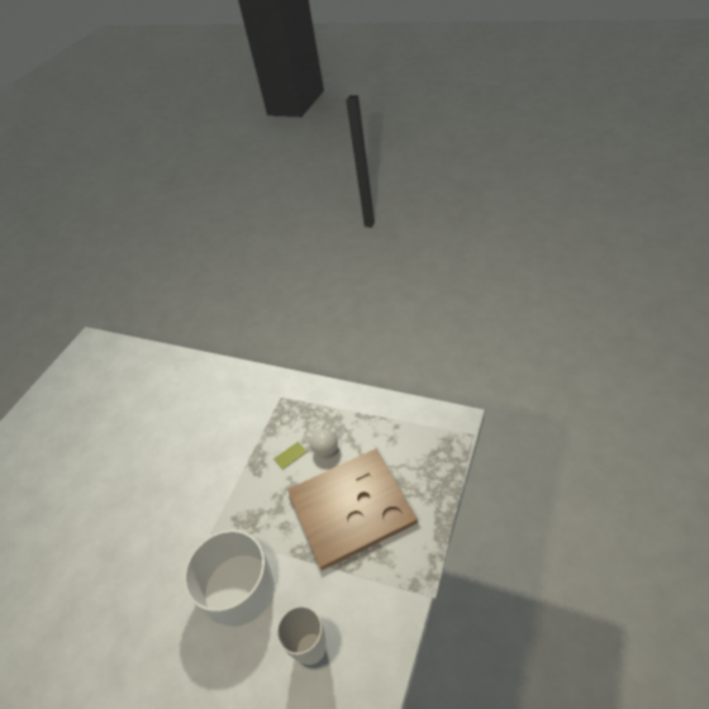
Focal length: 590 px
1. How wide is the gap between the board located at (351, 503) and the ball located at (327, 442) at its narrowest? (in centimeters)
3
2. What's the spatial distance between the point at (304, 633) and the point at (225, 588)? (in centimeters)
17
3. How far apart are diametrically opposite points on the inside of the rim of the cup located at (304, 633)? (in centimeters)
6
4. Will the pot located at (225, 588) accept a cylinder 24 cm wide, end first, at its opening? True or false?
False
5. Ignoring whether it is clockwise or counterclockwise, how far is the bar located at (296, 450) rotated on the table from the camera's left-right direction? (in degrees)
38
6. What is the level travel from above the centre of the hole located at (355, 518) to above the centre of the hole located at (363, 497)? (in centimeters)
4
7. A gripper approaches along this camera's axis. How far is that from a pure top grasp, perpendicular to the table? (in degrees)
43
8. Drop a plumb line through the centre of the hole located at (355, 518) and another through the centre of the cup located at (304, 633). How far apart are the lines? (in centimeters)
23
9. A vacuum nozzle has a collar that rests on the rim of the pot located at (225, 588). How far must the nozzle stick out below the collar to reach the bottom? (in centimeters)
8
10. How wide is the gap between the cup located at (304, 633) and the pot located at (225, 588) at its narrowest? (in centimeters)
7
